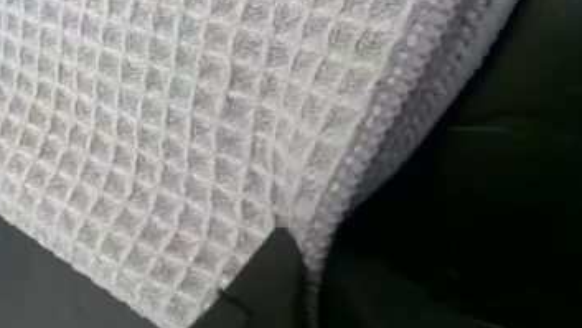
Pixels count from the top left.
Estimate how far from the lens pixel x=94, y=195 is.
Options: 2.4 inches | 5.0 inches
5.0 inches
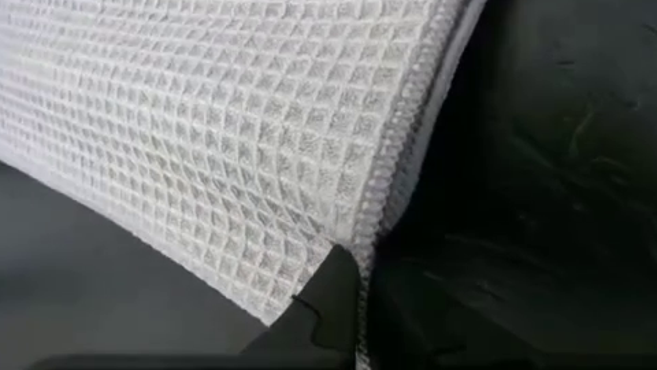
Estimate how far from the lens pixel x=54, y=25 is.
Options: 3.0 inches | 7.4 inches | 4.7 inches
7.4 inches
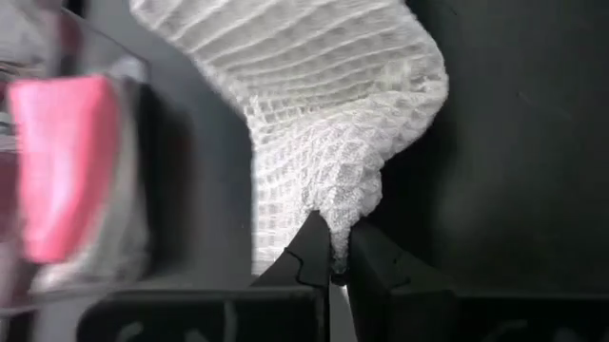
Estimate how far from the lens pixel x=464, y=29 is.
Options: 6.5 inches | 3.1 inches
6.5 inches
